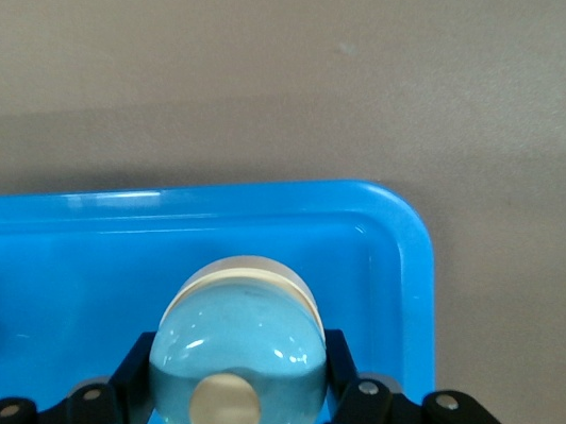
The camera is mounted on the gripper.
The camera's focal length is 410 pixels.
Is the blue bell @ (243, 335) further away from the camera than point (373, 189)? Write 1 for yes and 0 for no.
0
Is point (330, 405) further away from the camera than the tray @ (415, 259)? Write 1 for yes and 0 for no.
0
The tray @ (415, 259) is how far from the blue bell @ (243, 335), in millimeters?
Approx. 91 mm.
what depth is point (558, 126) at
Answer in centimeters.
Approx. 19.4 cm.
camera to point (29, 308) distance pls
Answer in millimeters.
Approx. 232 mm.
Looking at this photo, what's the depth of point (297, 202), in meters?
Approx. 0.178 m.
